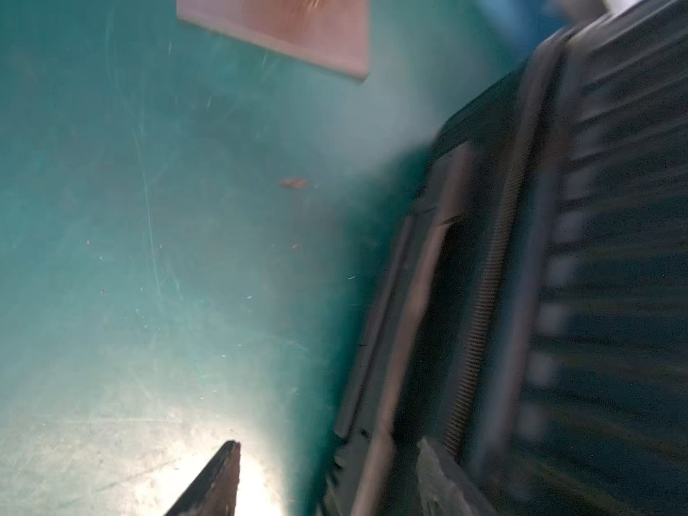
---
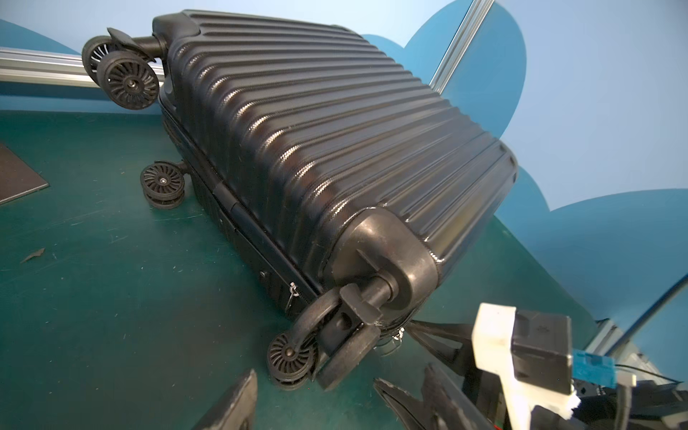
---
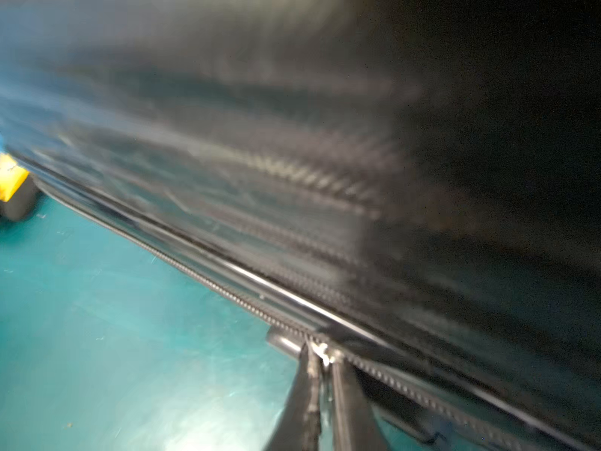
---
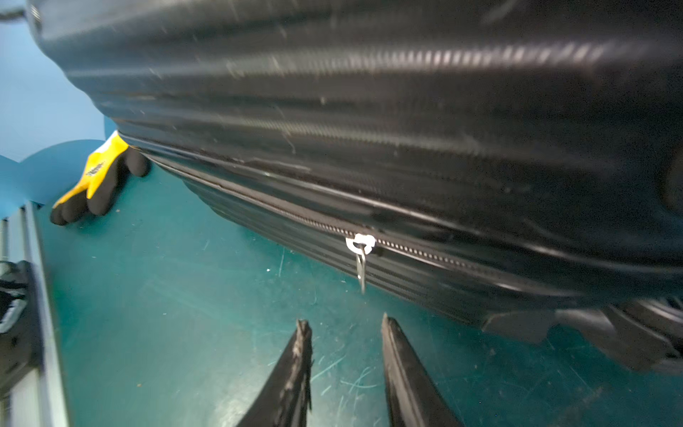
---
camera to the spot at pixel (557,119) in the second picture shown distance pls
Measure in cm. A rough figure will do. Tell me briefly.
Its depth is about 49 cm.
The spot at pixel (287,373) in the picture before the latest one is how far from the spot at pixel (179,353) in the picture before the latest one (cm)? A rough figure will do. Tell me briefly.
9 cm
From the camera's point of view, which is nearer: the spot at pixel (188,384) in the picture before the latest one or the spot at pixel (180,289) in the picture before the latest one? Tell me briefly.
That would be the spot at pixel (188,384) in the picture before the latest one.
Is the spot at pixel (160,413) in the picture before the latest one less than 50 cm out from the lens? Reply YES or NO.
YES.
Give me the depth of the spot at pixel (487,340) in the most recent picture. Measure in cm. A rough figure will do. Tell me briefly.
Depth: 17 cm.
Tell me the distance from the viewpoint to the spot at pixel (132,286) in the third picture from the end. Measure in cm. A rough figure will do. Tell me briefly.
Somewhere near 28 cm.
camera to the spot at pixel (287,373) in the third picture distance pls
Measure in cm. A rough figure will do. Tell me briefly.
The camera is 18 cm from the spot at pixel (287,373) in the third picture.
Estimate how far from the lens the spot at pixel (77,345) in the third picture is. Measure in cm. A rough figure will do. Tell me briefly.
Roughly 24 cm from the viewpoint.
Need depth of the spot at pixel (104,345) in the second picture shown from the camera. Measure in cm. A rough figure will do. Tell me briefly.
It's roughly 24 cm from the lens.
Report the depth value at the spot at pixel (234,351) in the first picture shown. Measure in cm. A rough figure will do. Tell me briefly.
Somewhere near 20 cm.
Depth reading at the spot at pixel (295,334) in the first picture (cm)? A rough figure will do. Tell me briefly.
Looks like 22 cm.
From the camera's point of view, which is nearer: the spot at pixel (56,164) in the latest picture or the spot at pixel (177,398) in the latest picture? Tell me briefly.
The spot at pixel (177,398) in the latest picture.
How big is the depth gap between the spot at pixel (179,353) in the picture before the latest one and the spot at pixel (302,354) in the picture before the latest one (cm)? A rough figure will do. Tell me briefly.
Something like 12 cm.
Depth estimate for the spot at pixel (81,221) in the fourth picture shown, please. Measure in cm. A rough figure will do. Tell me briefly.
It's about 39 cm away.
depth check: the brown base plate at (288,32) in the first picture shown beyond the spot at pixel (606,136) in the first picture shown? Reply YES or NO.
YES.
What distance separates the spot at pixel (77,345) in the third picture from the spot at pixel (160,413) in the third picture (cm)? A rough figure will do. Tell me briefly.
11 cm or so.
